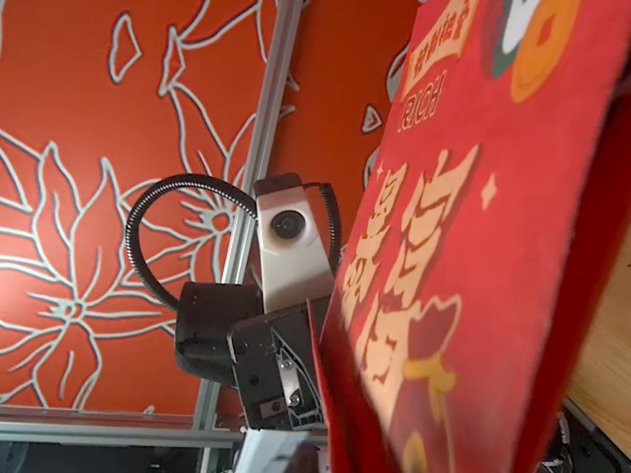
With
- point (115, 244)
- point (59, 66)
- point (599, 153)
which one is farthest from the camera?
point (115, 244)

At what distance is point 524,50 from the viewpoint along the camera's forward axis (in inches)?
3.42

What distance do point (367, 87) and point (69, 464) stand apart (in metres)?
0.81

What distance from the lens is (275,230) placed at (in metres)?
0.30

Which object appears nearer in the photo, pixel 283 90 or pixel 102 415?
pixel 283 90

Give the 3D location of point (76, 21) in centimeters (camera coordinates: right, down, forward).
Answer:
(-31.0, -26.9, 66.4)

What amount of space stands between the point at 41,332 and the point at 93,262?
0.13 meters

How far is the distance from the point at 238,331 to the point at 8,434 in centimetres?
65.7

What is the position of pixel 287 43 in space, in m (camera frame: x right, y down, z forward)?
(-0.038, -0.269, 0.697)

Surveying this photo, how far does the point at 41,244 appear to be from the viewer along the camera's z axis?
74.4 cm

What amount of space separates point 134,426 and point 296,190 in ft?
2.20

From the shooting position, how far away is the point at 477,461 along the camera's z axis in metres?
0.07

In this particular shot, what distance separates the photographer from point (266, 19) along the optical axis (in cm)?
69.2

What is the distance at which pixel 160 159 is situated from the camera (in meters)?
0.73

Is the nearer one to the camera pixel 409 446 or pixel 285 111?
pixel 409 446

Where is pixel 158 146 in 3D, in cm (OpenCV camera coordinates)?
(-22.2, -12.6, 72.5)

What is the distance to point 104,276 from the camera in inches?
30.35

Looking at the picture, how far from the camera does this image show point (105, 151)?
717mm

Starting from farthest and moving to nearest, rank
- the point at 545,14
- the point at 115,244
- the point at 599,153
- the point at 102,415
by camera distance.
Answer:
the point at 102,415
the point at 115,244
the point at 545,14
the point at 599,153

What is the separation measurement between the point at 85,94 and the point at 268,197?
50.4cm

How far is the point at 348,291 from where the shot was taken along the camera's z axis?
173 millimetres

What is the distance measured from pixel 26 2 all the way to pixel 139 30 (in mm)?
132

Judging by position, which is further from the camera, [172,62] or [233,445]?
[233,445]
